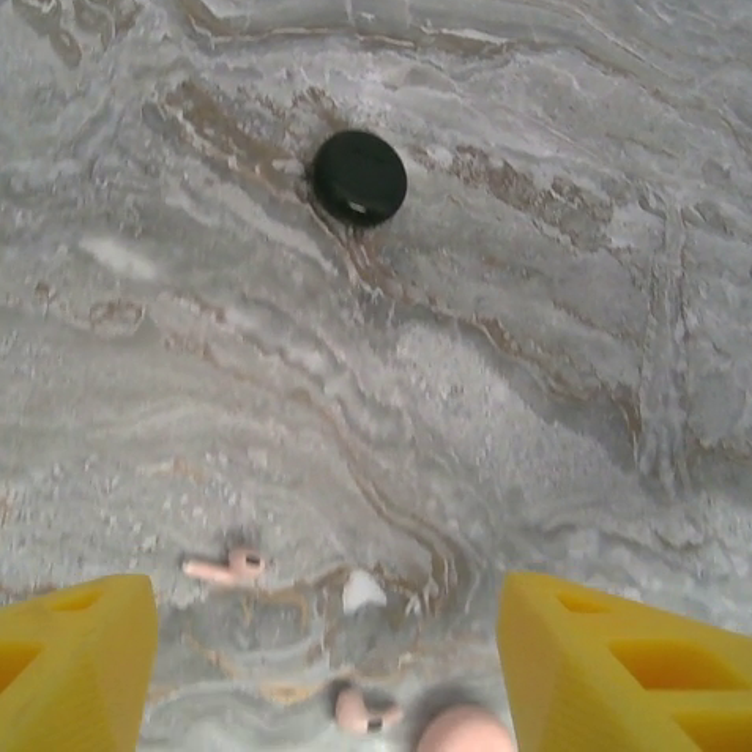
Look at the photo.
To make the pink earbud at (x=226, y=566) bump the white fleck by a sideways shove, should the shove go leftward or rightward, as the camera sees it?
Rightward.
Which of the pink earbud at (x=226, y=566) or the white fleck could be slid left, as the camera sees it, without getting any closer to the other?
The pink earbud.
